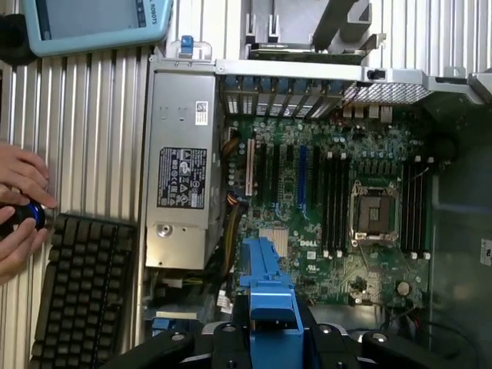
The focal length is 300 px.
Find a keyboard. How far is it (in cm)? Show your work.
Pixel: (81, 299)
Edges: (43, 289), (123, 302)
Size in the image = √((123 − 43)² + (302 − 289)²) = 81 px
Real size ≈ 12.2 cm
Distance = focal length × real size ÷ size in the image = 300 × 12.2 ÷ 81 = 45.2 cm
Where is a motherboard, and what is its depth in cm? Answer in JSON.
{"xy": [330, 200], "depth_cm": 47.1}
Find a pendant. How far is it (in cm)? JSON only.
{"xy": [92, 23], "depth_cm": 46.5}
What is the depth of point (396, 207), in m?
0.471
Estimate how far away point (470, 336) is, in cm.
38.9
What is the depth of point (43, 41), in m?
0.465
